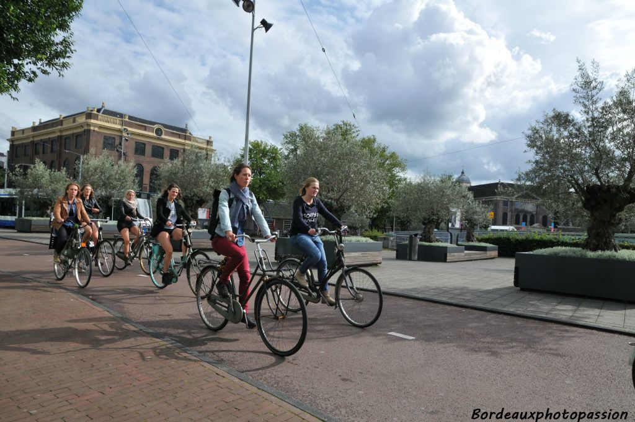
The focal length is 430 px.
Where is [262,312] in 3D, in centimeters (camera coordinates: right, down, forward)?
(-54, 99, 422)

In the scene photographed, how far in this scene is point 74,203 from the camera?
7.95 metres

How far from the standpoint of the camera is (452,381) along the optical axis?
356cm

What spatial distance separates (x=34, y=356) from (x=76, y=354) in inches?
13.2

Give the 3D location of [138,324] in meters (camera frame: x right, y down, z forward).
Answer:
(-2.08, 1.32, 5.01)

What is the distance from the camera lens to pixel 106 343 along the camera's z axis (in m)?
4.30

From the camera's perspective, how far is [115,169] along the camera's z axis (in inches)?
1347

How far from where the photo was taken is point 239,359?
3979mm

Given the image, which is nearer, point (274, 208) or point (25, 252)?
point (25, 252)

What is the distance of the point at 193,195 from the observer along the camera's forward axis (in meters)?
21.6

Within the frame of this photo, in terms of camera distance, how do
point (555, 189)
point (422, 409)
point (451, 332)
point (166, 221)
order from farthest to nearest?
1. point (555, 189)
2. point (166, 221)
3. point (451, 332)
4. point (422, 409)

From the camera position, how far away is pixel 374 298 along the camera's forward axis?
17.4 feet

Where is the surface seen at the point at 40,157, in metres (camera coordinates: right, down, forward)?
(-37.91, -7.26, 58.97)

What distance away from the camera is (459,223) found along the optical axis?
2773cm

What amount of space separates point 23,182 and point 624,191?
37.8m

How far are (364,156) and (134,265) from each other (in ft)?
27.7

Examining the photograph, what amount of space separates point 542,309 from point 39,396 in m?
6.68

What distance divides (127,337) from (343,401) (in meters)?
2.59

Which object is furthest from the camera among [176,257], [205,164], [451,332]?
[205,164]

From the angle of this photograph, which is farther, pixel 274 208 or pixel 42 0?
pixel 274 208

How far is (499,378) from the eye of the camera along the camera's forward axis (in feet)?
12.0

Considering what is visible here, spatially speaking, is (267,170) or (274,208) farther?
(274,208)

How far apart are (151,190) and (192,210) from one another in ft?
124
